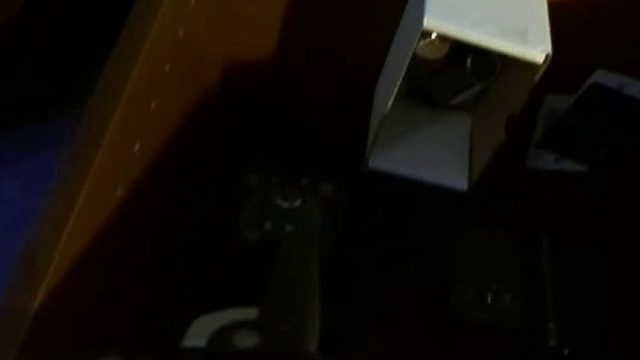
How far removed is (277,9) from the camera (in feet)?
1.834

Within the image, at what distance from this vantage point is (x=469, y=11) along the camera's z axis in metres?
0.458

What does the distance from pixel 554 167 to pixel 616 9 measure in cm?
17.1

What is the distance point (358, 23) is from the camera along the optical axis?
0.555m

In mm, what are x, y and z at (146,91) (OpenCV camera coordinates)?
(-94, -48, 428)

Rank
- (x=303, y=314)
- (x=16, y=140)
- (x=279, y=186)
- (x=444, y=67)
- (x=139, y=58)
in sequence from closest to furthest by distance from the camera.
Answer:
(x=303, y=314) → (x=139, y=58) → (x=444, y=67) → (x=279, y=186) → (x=16, y=140)

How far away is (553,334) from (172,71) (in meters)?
0.359

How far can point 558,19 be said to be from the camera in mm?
532

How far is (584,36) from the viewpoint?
0.542 m

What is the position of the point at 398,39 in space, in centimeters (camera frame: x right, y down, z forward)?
(5.2, -9.4, 50.9)

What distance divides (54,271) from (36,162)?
0.563m

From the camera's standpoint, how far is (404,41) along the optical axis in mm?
490

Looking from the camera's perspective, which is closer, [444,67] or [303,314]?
[303,314]

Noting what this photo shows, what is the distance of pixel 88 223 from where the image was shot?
1.200 feet

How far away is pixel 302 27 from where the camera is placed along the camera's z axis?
570mm

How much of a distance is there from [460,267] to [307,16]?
0.241 metres

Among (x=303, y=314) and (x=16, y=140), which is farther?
(x=16, y=140)

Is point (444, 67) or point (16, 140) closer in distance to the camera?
point (444, 67)

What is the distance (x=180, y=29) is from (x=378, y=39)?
0.507 feet

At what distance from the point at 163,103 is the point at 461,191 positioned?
230mm

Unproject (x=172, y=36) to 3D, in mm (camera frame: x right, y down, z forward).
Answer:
(-86, -85, 463)

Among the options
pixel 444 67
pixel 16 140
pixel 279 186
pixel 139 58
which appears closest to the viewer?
pixel 139 58

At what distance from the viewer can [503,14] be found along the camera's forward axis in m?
0.462
